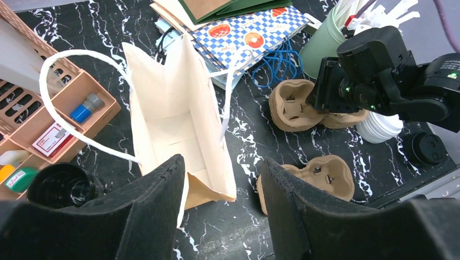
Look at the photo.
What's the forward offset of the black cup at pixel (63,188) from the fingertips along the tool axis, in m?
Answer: 0.104 meters
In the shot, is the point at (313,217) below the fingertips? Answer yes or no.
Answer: yes
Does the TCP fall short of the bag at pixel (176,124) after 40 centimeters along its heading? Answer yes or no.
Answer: no
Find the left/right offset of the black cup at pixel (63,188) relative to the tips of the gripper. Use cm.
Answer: left by 28.5 centimeters
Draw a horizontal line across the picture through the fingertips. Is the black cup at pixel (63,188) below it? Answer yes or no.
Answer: yes
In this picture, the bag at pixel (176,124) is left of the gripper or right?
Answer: left
